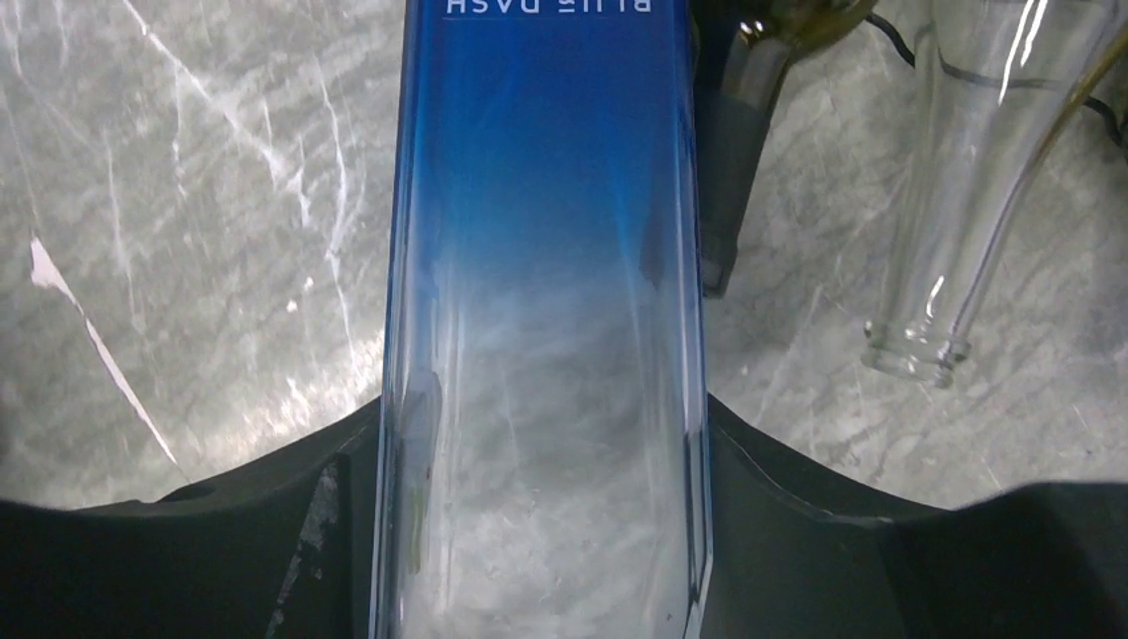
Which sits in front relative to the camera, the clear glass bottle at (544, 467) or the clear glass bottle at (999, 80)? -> Checking the clear glass bottle at (544, 467) against the clear glass bottle at (999, 80), the one with less depth is the clear glass bottle at (544, 467).
